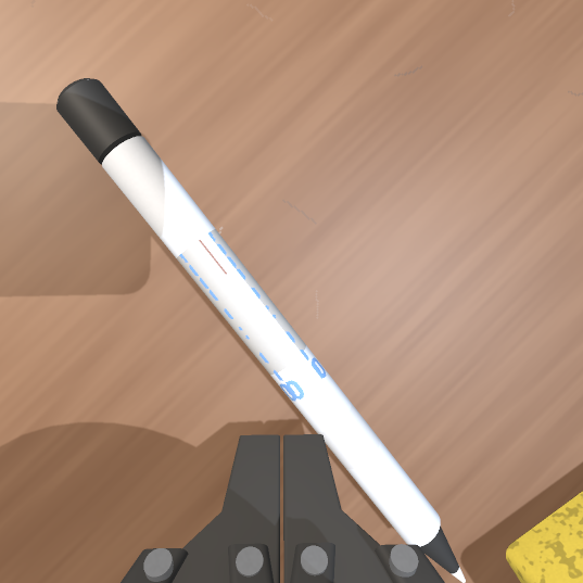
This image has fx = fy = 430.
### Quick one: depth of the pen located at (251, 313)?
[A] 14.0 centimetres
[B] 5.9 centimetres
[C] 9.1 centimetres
[C]

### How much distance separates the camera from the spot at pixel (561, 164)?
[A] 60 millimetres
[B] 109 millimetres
[B]

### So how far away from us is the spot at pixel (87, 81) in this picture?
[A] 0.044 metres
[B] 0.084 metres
[B]

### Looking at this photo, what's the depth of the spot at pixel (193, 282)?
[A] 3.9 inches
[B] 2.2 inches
[A]

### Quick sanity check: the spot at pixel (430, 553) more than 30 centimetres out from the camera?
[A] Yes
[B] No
[B]

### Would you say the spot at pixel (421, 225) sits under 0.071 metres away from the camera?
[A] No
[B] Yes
[A]

